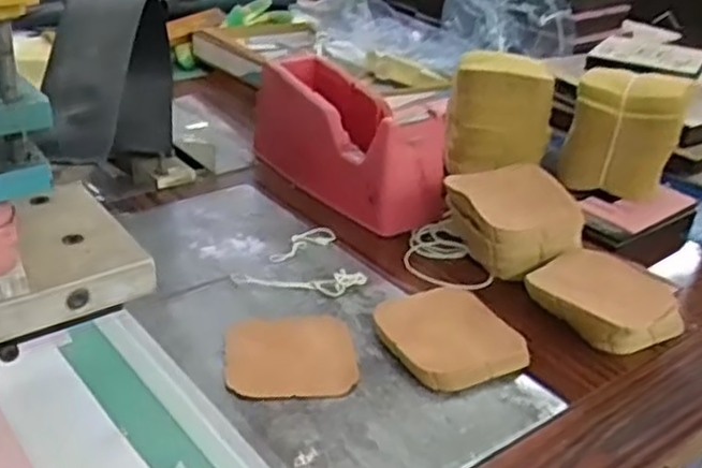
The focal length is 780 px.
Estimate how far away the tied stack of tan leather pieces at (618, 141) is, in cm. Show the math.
Edges: (656, 73), (621, 199)
Physical span ≈ 10.8 cm
Span in the image = √((656 − 621)² + (199 − 73)²) = 131 px
Distance = focal length × physical span / span in the image = 780 × 10.8 / 131 = 64.3 cm
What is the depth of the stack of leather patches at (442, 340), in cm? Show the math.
Edges: (380, 339), (526, 340)
Physical span ≈ 9.4 cm
Span in the image = √((526 − 380)² + (340 − 339)²) = 146 px
Distance = focal length × physical span / span in the image = 780 × 9.4 / 146 = 50.2 cm
